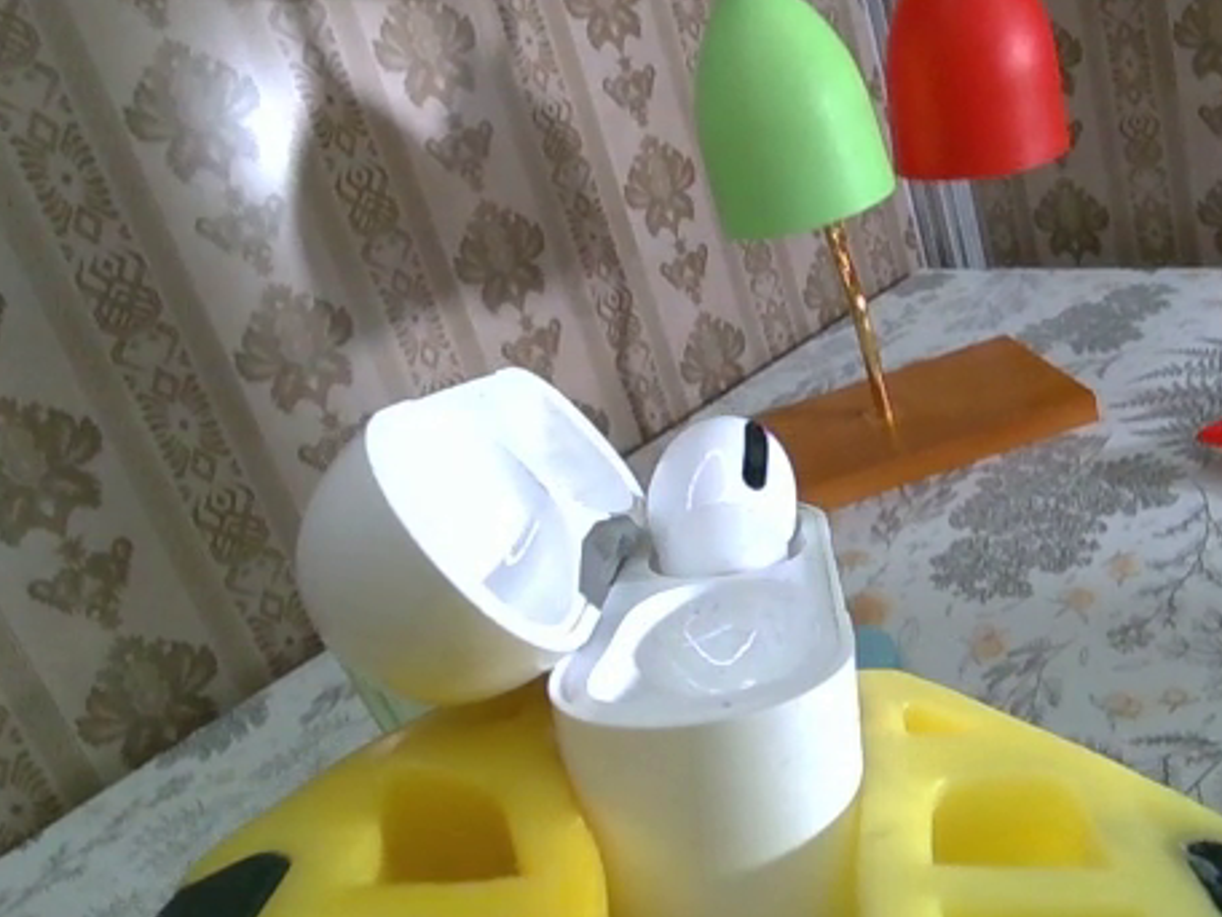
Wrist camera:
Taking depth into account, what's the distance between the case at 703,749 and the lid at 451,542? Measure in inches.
0.8 in
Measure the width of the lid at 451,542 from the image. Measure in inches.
0.8 in
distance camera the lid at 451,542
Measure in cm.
6.8 cm
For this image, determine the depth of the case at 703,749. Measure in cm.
6.2 cm
